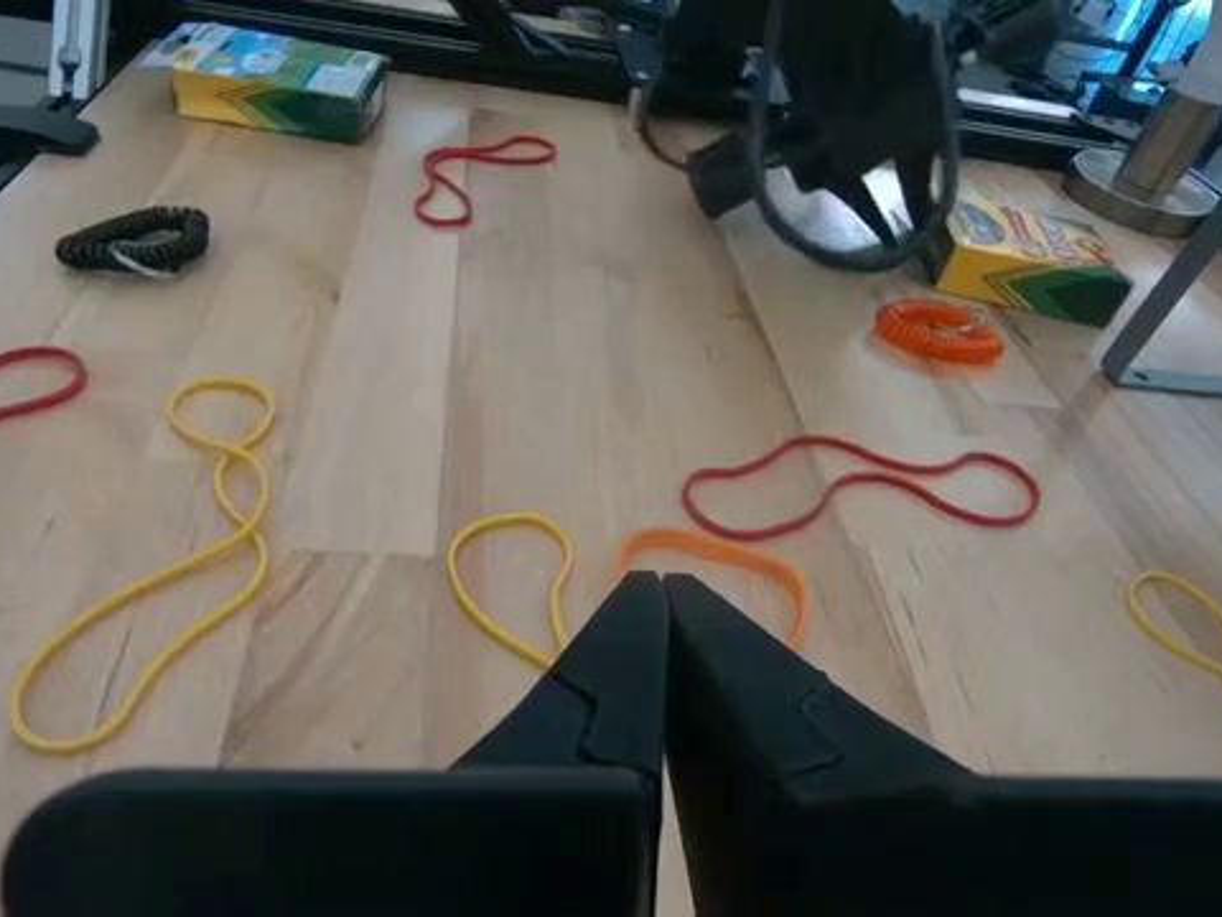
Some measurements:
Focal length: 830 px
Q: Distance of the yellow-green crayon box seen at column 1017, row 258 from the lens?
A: ~42.1 centimetres.
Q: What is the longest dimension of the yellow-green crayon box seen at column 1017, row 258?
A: ~10.2 centimetres.
